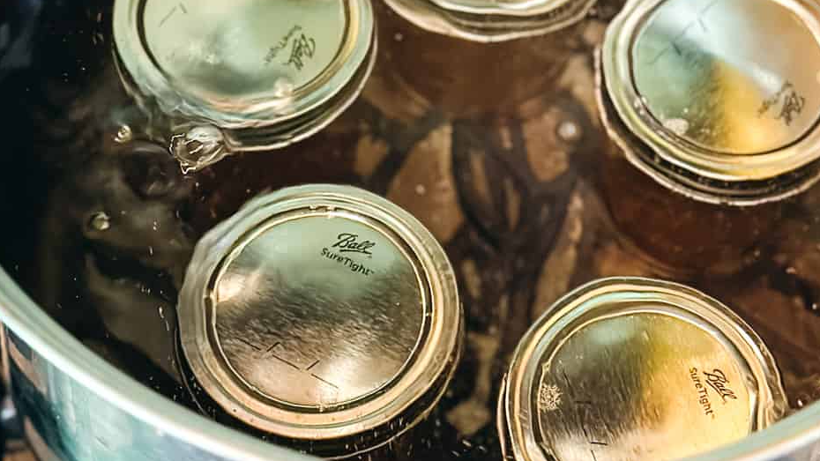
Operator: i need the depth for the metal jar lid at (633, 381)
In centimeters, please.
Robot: 51 cm
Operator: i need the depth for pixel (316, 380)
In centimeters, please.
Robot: 51 cm
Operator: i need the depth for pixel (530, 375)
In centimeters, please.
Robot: 52 cm
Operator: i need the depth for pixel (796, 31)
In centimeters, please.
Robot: 58 cm
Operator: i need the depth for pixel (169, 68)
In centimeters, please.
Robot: 56 cm
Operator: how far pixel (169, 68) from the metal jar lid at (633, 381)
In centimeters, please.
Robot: 15 cm
